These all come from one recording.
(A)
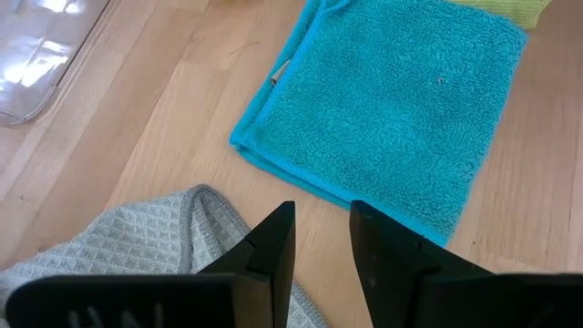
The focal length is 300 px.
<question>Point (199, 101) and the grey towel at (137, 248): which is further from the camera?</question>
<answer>Point (199, 101) lies farther out.</answer>
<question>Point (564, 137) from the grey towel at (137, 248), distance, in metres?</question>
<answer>My estimate is 0.269 m.</answer>
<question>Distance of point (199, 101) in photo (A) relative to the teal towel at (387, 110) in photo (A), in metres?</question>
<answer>0.135 m or so.</answer>
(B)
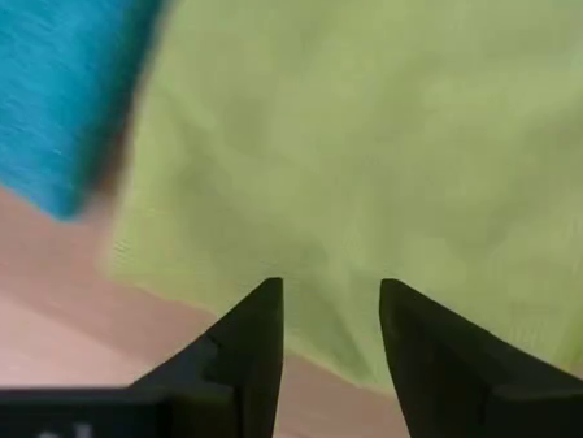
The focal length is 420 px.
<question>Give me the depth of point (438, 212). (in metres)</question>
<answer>Roughly 0.131 m from the viewpoint.</answer>
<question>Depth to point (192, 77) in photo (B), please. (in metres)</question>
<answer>I'd say 0.138 m.</answer>
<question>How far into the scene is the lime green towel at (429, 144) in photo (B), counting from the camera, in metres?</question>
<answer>Estimated at 0.130 m.</answer>
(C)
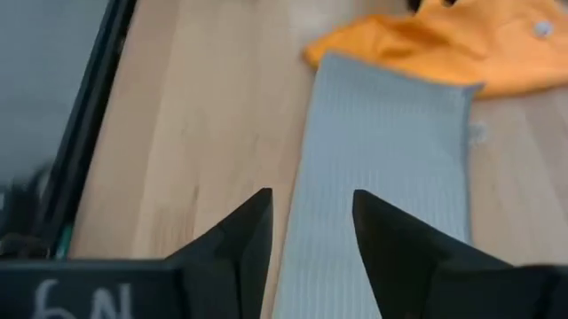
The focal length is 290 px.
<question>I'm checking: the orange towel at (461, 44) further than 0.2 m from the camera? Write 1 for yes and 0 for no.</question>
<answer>1</answer>
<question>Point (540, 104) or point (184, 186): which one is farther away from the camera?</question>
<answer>Probably point (540, 104).</answer>
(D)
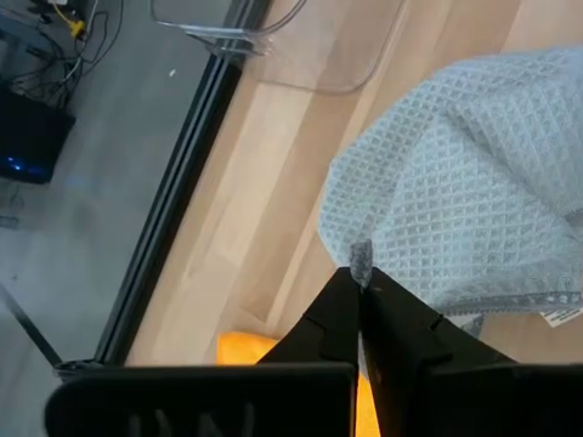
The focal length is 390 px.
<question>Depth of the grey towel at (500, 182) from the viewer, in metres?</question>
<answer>I'd estimate 0.193 m.</answer>
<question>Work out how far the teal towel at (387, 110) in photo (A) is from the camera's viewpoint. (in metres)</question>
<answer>Estimated at 0.186 m.</answer>
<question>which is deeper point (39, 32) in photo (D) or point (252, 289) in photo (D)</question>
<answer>Point (39, 32) in photo (D), it's more distant.</answer>
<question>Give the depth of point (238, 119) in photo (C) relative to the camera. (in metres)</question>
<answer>Looks like 0.294 m.</answer>
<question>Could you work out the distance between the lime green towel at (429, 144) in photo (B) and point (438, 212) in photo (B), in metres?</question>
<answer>They're about 0.021 m apart.</answer>
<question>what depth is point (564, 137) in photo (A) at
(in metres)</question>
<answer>I'd say 0.183 m.</answer>
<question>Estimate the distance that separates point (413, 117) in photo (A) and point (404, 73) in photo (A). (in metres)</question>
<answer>Around 0.033 m.</answer>
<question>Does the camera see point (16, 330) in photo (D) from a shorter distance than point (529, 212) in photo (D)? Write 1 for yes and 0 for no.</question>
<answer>0</answer>
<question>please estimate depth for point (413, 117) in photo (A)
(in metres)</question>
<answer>The camera is 0.182 m from point (413, 117) in photo (A).</answer>
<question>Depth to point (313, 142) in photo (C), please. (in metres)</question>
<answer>It's 0.299 m away.</answer>
